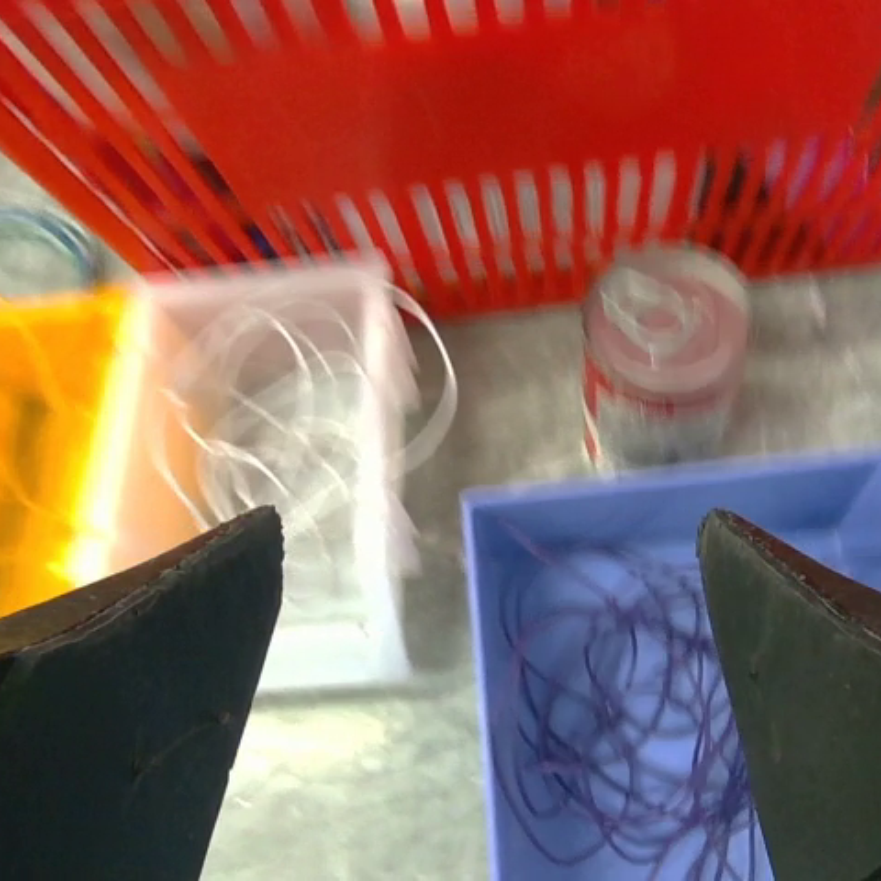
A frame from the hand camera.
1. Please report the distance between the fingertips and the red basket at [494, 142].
~18.9 cm.
